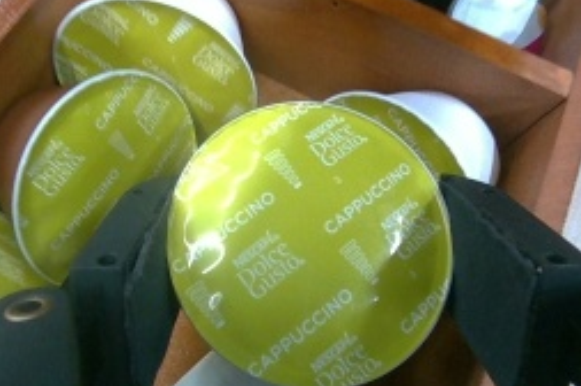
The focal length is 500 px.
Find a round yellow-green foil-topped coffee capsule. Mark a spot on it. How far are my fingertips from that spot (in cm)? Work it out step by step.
Where the fingertips would meet: pixel (304, 214), depth ≈ 11.4 cm
Round yellow-green foil-topped coffee capsule: pixel (311, 237), depth ≈ 8.1 cm
Forward = object depth − fingertip depth = 8.1 − 11.4 = -3.3 cm
Right of the fingertips ≈ -0.2 cm
Down from the fingertips ≈ 0.2 cm
Total distance = √(forward² + right² + down²) = √((-3.3)² + (-0.2)² + 0.2²) = 3.3 cm
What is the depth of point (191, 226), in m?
0.081
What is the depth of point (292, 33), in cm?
13.8
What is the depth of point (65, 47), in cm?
12.4
